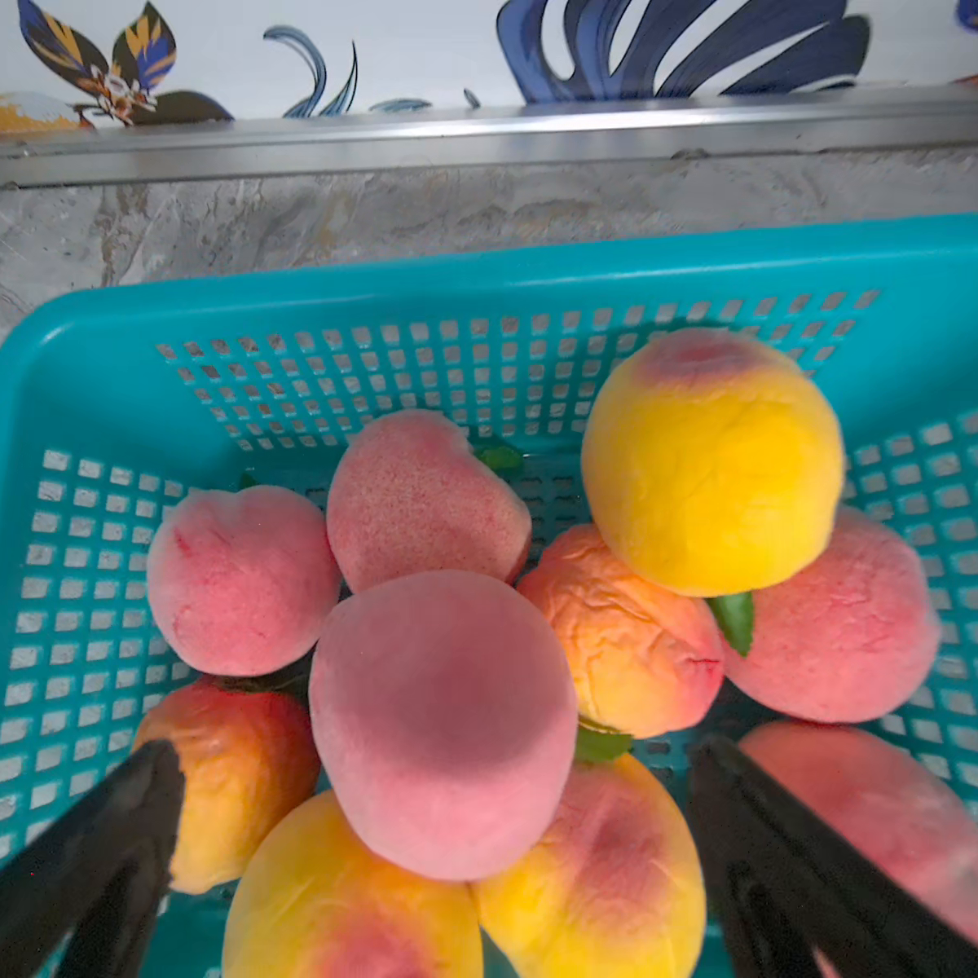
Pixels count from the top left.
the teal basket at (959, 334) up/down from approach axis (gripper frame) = 1.7in up
